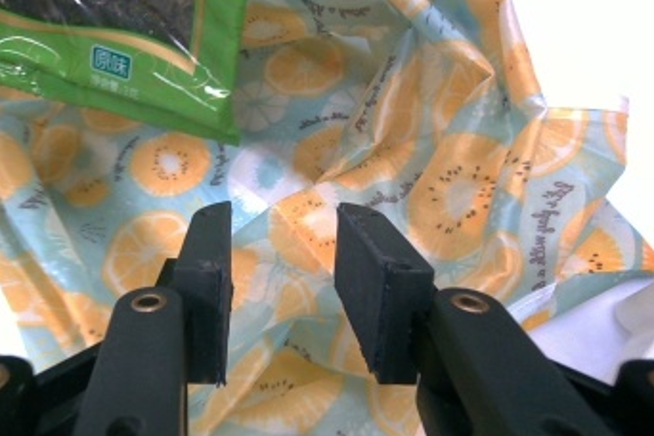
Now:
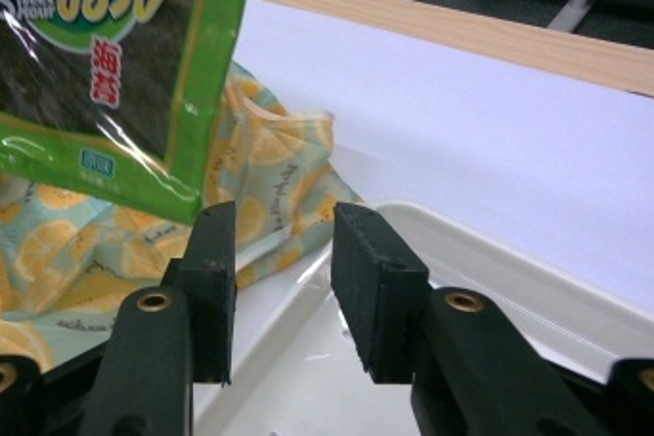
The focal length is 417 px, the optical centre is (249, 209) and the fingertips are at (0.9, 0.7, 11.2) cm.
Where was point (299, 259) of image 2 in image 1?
[546, 321]
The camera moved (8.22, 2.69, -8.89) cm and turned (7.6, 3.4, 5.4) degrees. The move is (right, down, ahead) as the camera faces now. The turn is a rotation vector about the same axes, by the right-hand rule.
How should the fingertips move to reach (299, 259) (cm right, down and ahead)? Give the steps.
Same point in image 1: (546, 321)
Lens distortion: small
Without the rotation = (546, 321) rotated by (-7.6, -3.4, -5.4) degrees = (533, 349)
Shift in x = 533 - 299 = 234 px
Pixels from centre = 533 - 249 = 284 px
Depth = (focal length * move right - pixels from centre * move ahead) / shift = (417 * 8.22 - 284 * (-8.89)) / 234 = (3427.74 - (-2524.76)) / 234 = 5952.5 / 234 = 25.4 cm
Right of the camera = (x - centre x) * depth / focal length = (299 - 249) * 25.4 / 417 = 3.0 cm
Down from the camera = (y - centre y) * depth / focal length = (259 - 209) * 25.4 / 417 = 3.0 cm
Offset = (right, down, depth) - fingertips = (3.0, 3.0, 25.4) - (0.9, 0.7, 11.2) = (2.1, 2.3, 14.2) cm
Would closing now pinch that exact spot? no
